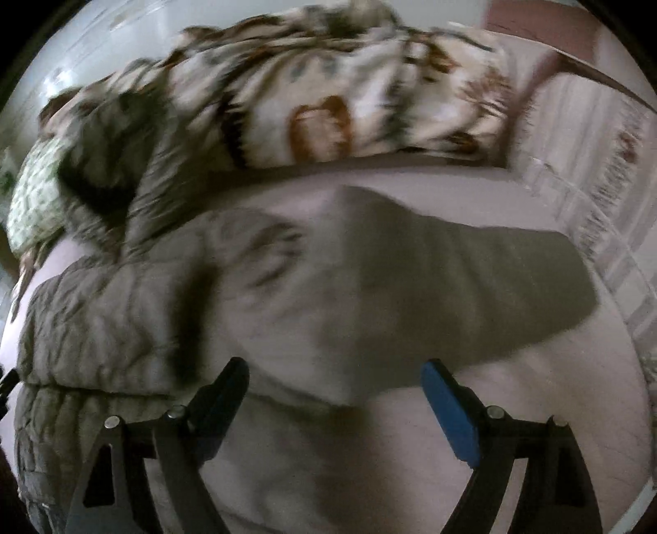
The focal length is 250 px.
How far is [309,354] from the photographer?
139 millimetres

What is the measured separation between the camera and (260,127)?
0.310m

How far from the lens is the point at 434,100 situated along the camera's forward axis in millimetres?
302

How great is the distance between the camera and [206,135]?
11.80 inches

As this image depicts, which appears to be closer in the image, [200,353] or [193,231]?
[200,353]

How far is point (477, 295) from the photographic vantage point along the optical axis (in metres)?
0.202

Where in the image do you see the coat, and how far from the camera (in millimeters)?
(288, 308), 152 millimeters

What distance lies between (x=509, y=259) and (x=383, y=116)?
9.63 inches

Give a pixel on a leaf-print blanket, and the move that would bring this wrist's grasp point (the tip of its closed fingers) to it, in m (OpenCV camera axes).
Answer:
(329, 94), offset (-0.007, -0.316, 0.159)

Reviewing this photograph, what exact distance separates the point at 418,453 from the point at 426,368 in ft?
0.340

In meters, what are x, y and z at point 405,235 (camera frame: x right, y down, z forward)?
(0.063, -0.046, 0.211)

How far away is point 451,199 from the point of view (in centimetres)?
33.7

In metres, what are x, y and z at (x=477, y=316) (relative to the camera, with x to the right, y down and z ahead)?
(0.123, 0.024, 0.191)

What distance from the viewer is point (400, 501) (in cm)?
13.3

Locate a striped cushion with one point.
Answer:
[596, 164]

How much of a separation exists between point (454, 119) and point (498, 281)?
27.4cm

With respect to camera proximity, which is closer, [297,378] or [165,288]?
[297,378]

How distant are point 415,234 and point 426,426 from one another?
16.8 cm

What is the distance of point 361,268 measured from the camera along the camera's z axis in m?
0.164

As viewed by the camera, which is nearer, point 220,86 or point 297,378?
point 297,378
